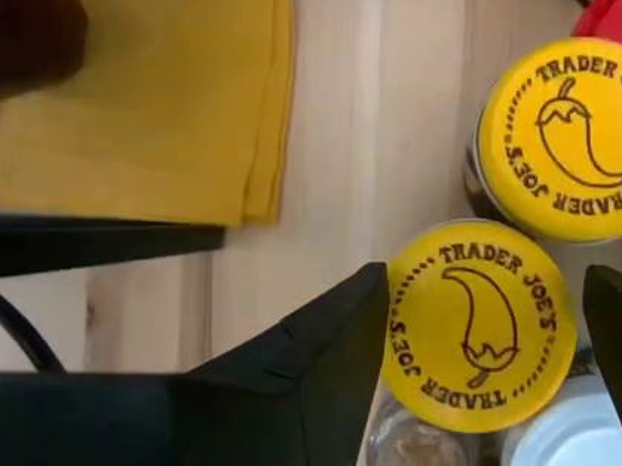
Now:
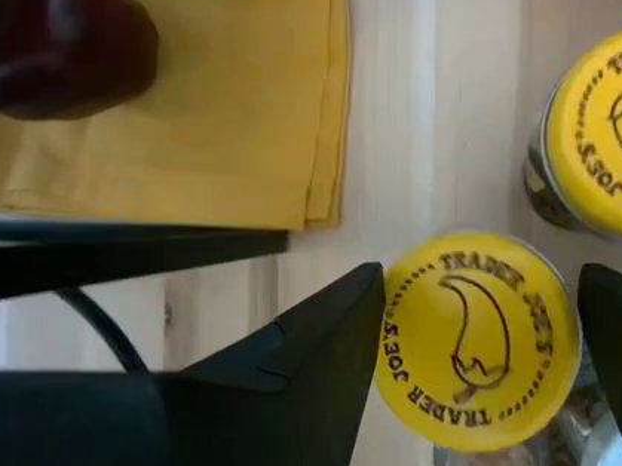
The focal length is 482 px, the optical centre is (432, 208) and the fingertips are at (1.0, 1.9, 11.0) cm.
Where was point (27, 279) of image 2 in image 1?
out of view
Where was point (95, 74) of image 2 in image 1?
[15, 54]
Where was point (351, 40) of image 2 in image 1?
[295, 35]
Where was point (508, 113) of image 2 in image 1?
[449, 114]
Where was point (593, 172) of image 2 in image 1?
[519, 175]
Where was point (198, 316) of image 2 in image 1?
[124, 315]
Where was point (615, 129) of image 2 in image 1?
[541, 134]
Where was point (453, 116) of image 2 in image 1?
[394, 116]
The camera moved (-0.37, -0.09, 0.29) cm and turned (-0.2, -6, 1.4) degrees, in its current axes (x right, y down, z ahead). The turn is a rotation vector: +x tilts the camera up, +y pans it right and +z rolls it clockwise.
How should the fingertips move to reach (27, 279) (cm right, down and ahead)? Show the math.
Match in image 1: out of view, so can't triangulate
Estimated depth: about 10.2 cm
Right of the camera = (x - centre x) * depth / focal length = (27 - 432) * 10.2 / 482 = -8.6 cm
Down from the camera = (y - centre y) * depth / focal length = (279 - 208) * 10.2 / 482 = 1.5 cm
Offset = (right, down, depth) - fingertips = (-8.6, 1.5, 10.2) - (1.0, 1.9, 11.0) = (-9.6, -0.4, -0.8) cm
Is that point where the fingertips would close? no
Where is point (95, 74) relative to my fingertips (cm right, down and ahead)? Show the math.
Match in image 1: (15, 54)
Lens distortion: small
With the camera's turn undone = (15, 54) rotated by (0.2, 6, -1.4) degrees = (93, 73)
Parallax in x = 93 - 95 = -2 px, too small to triangulate
Estimated depth: about 18.8 cm
Right of the camera: about -13.3 cm
Down from the camera: about -5.3 cm
Offset = (right, down, depth) - fingertips = (-13.3, -5.3, 18.8) - (1.0, 1.9, 11.0) = (-14.3, -7.2, 7.8) cm
Is that point where the fingertips would close? no
